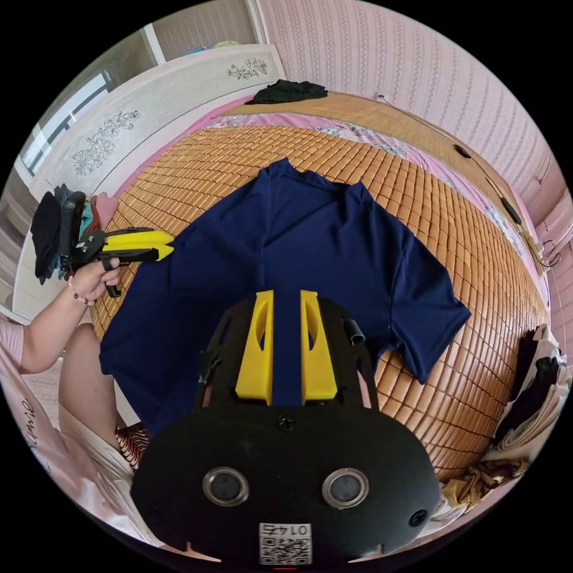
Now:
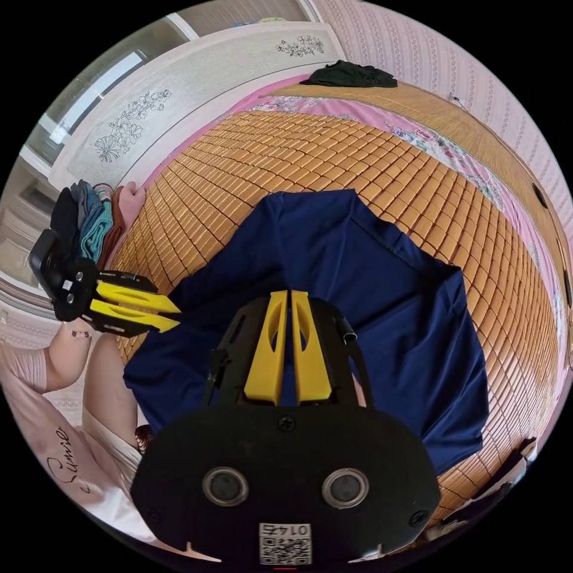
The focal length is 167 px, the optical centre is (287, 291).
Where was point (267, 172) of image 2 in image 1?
[225, 163]
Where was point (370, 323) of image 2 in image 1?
[306, 220]
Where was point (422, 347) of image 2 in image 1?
[349, 228]
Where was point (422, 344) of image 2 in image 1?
[348, 226]
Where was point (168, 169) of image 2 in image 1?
[137, 179]
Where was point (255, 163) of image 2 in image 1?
[215, 160]
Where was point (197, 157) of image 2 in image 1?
[164, 165]
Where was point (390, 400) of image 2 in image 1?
[342, 268]
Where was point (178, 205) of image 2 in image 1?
[154, 198]
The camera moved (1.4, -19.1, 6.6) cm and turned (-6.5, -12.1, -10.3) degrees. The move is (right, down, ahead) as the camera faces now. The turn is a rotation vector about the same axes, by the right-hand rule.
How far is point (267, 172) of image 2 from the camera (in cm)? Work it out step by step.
In image 1: (225, 163)
Lens distortion: too large to triangulate
Depth ~ 31.0 cm
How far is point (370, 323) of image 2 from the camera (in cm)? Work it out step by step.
In image 1: (306, 220)
Lens distortion: too large to triangulate
Depth ~ 19.6 cm
